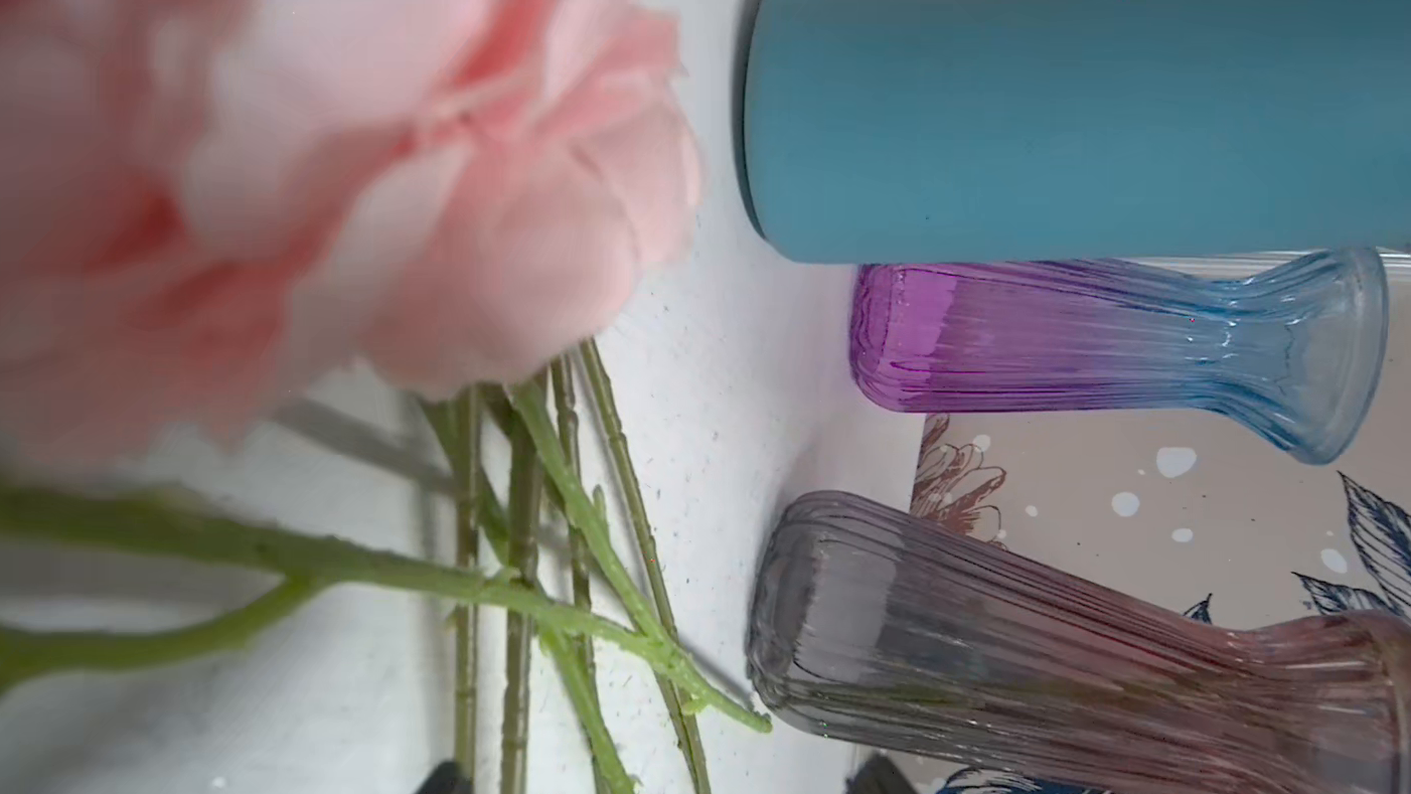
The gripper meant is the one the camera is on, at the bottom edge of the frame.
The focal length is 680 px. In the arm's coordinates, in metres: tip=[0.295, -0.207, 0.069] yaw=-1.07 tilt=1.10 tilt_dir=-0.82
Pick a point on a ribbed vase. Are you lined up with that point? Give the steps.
Ribbed vase: pixel (1056, 679)
Going straight down, the gripper lands at: (366, 672)
Gap right in the picture ~ 0.202 m
Gap up in the picture ~ -0.087 m
Picture right, in the arm's axes = (cos(yaw), sin(yaw)) = (cos(-1.07), sin(-1.07)) = (0.480, -0.877)
Picture up, in the arm's axes = (-sin(yaw), cos(yaw)) = (0.877, 0.480)
Move = gap right * picture right + gap up * picture up = 0.202 * (0.480, -0.877) + (-0.087) * (0.877, 0.480) = (0.021, -0.219) m
Goal = tip + move = (0.295, -0.207) + (0.021, -0.219) = (0.316, -0.426) m
Distance to move = sqrt(0.021**2 + (-0.219)**2) = 0.220 m
Lined up (within 0.02 m)? 0.220 >= 0.02, so no
